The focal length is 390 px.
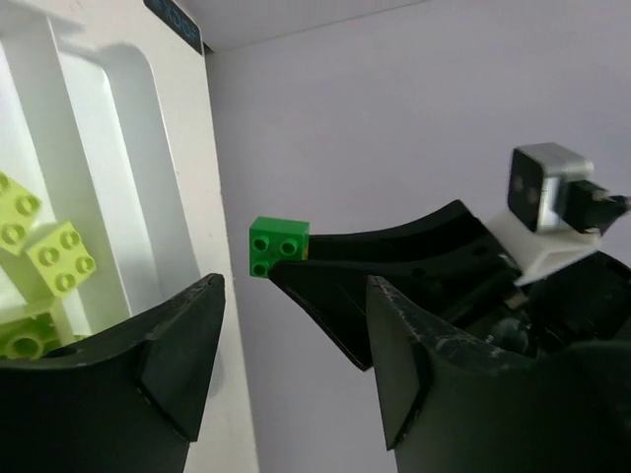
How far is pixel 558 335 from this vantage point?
9.29 inches

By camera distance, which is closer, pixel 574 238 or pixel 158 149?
pixel 574 238

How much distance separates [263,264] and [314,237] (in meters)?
0.037

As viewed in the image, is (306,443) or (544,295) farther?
(306,443)

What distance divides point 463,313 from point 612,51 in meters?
0.414

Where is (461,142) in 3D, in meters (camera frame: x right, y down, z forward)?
(0.180, -0.115, 0.452)

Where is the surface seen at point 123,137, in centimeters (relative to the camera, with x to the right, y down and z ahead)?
(-13.6, -7.6, 28.4)

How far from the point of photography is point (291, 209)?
496mm

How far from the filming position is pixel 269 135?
499 millimetres

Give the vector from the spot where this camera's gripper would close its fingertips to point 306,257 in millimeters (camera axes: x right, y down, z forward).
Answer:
(4, -7, 77)

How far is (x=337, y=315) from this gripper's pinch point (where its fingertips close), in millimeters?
70

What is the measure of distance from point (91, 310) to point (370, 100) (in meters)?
0.383

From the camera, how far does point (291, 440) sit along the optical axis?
19.78 inches

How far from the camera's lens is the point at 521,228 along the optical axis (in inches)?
8.26

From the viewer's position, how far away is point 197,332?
0.372ft

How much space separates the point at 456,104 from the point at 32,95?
41.4 centimetres

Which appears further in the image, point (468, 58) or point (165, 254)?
point (468, 58)

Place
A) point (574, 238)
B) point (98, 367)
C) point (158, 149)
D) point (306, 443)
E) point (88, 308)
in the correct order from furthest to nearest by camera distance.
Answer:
1. point (306, 443)
2. point (158, 149)
3. point (88, 308)
4. point (574, 238)
5. point (98, 367)

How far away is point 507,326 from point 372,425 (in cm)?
33.3

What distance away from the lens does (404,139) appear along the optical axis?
18.31 inches

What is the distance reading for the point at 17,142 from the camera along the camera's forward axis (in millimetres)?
200

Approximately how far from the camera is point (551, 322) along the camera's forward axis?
0.238 meters

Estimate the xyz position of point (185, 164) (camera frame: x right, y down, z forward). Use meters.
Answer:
(-0.118, -0.073, 0.372)

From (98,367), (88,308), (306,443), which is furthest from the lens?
(306,443)

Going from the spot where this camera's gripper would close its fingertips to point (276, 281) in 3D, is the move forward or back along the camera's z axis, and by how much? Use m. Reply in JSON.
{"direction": "forward", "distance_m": 0.063}

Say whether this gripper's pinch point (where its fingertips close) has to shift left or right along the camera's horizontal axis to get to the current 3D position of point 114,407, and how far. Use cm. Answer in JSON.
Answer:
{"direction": "left", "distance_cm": 2.8}

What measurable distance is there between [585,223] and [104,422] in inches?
8.49
